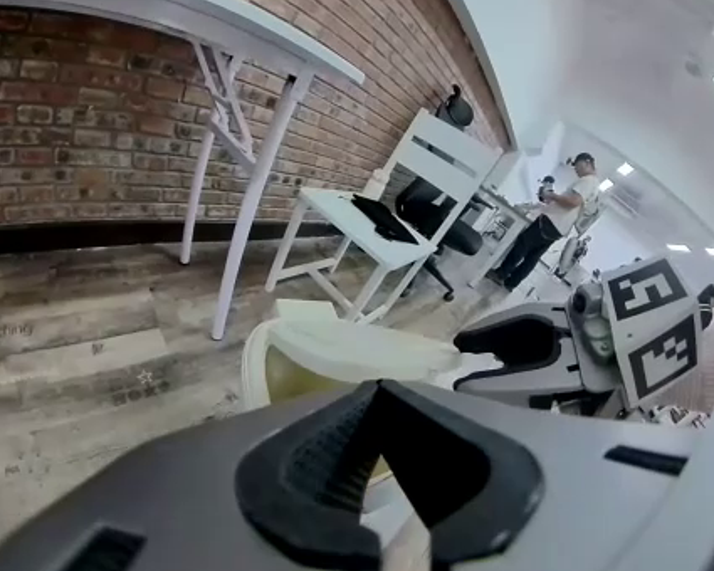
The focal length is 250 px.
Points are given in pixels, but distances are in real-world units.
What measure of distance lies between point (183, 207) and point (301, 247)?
0.591m

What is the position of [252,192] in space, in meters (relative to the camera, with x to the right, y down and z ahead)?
(-0.203, -0.175, 0.449)

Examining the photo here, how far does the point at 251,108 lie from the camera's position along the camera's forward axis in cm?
70.4

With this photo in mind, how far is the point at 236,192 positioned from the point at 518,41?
191.1 cm

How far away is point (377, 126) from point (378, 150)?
5.84 inches

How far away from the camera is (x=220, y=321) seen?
659 millimetres

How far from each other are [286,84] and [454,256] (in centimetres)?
233.3

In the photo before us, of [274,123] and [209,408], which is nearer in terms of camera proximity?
[274,123]

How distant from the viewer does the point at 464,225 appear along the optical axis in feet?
4.531

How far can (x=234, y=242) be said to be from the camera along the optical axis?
51.4cm

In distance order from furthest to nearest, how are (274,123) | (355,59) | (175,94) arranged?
(355,59) → (175,94) → (274,123)

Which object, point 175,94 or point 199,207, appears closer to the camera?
point 175,94

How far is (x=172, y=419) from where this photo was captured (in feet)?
1.620

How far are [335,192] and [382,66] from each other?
65.5 cm

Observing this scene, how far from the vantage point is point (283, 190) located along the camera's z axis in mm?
1063

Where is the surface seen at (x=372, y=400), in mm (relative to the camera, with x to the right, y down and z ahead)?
(6, 50, 106)

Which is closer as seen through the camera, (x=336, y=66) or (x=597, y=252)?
(x=336, y=66)

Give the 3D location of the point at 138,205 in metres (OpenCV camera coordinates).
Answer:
(-0.741, -0.244, 0.685)

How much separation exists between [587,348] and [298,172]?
1137mm

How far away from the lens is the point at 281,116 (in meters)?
0.368

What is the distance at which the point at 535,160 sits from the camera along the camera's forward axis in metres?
2.726

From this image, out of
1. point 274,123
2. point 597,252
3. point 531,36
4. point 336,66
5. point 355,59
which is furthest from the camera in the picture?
point 597,252

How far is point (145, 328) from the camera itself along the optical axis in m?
0.601
